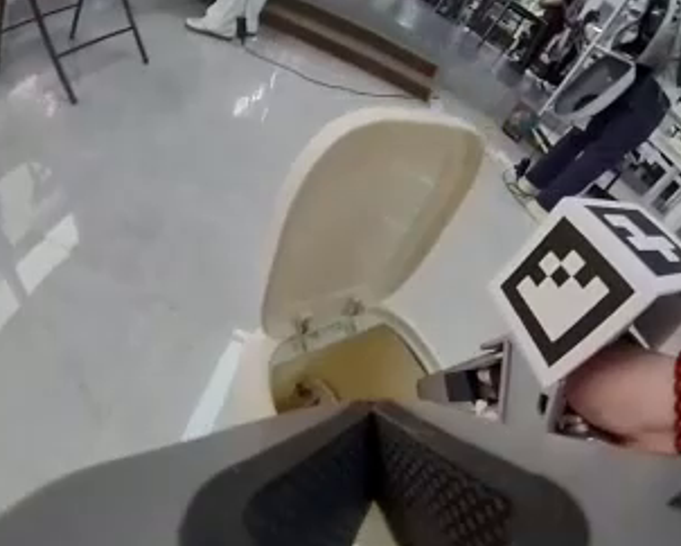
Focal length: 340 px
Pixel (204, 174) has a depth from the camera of 939 millimetres.
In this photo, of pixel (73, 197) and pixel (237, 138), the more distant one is pixel (237, 138).
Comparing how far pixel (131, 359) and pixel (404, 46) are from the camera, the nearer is pixel (131, 359).
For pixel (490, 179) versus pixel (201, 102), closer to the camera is pixel (201, 102).
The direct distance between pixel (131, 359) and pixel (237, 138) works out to 806 millimetres.
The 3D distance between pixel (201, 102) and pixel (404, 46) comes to 1707 millimetres.
